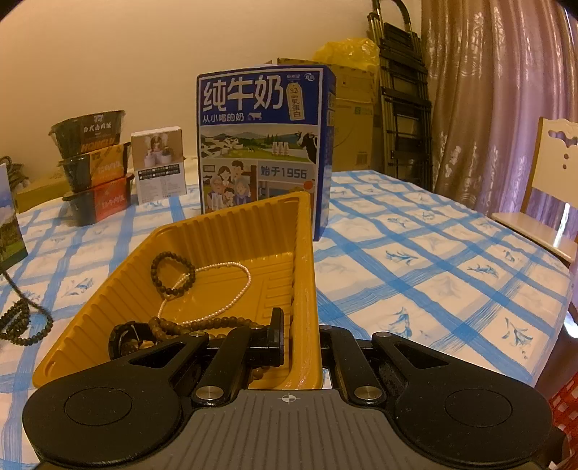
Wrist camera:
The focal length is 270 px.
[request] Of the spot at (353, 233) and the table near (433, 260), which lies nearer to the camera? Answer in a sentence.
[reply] When the spot at (353, 233) and the table near (433, 260) are compared by distance to the camera, the closer is the table near (433, 260).
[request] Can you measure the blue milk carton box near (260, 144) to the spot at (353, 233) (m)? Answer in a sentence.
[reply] The distance of the blue milk carton box near (260, 144) from the spot at (353, 233) is about 0.220 meters.
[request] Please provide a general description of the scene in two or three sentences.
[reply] A yellow-orange container holding dark beaded strands and a light-coloured strand sits in front of a black gripper. Behind it are a blue carton with Chinese characters, a small box and a stack of bowl-like containers. A folded black ladder, a cardboard box and a curtain are visible in the background.
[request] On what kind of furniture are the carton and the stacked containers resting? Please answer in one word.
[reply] Table
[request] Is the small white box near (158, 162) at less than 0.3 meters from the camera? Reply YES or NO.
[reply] NO
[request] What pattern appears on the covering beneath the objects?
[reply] A blue and white checked pattern
